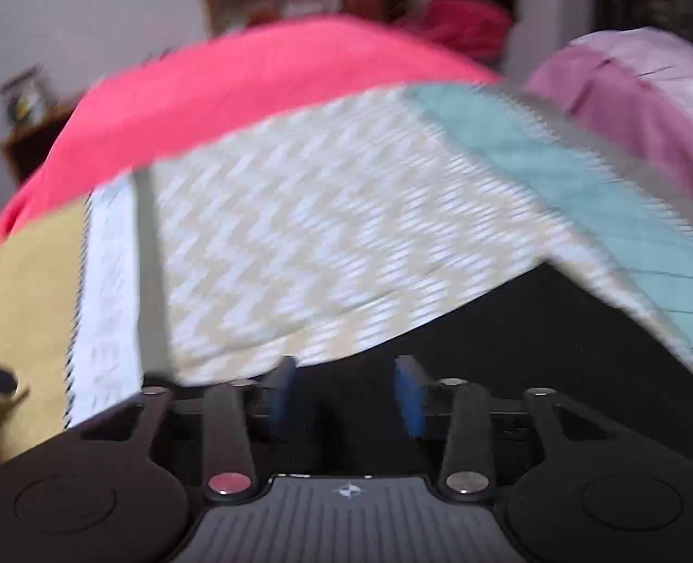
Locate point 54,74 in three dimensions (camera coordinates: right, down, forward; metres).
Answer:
(-1.257, -0.869, 1.224)

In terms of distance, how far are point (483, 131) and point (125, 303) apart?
34.1 cm

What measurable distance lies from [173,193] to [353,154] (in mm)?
165

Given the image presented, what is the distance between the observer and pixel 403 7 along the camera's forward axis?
151.0 centimetres

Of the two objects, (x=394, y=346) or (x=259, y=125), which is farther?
(x=259, y=125)

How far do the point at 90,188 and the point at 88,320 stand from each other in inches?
7.21

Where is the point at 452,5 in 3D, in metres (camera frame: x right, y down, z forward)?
(0.496, -1.282, 1.523)

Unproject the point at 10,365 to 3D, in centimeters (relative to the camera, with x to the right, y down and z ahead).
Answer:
(-25.6, 6.7, 22.4)

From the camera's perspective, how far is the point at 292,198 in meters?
0.32

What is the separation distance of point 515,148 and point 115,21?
5.565 feet

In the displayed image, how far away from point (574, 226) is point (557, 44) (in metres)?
1.71

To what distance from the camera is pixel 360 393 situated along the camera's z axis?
191 millimetres

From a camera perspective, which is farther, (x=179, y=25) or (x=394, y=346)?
(x=179, y=25)

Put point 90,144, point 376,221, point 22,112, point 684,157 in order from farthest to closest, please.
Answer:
point 22,112 > point 684,157 > point 90,144 > point 376,221

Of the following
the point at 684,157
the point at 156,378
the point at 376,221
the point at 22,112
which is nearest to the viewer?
the point at 156,378

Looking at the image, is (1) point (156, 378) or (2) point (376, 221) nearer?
(1) point (156, 378)

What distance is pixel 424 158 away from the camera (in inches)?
13.17

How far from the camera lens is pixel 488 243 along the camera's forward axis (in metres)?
0.26

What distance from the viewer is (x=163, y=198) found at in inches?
12.88

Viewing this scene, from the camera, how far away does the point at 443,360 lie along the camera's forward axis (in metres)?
0.21

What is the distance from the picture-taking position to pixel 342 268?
26.6cm

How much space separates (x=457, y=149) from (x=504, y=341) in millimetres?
197

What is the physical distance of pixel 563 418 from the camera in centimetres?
7.7
